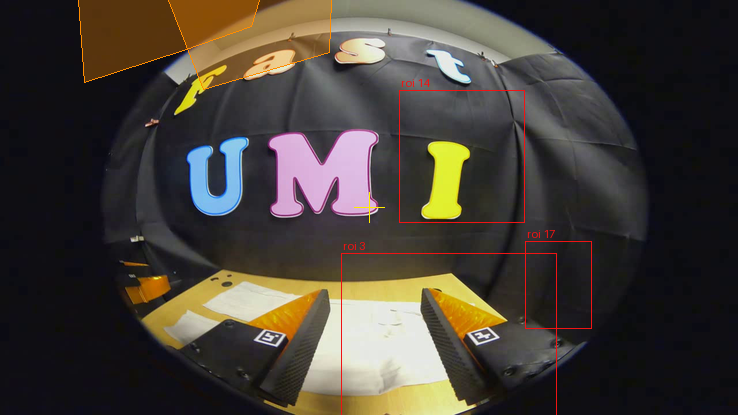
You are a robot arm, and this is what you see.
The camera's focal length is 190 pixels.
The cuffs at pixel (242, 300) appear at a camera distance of 46 cm.
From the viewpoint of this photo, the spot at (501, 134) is 62 cm away.
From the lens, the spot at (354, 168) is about 58 cm away.
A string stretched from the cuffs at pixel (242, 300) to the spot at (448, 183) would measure 89 cm.
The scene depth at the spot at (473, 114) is 59 cm.
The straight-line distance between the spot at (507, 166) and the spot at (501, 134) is 17 cm.
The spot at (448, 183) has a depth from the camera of 62 cm.
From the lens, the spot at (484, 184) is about 66 cm away.
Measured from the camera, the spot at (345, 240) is 66 cm away.
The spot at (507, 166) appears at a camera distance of 65 cm.
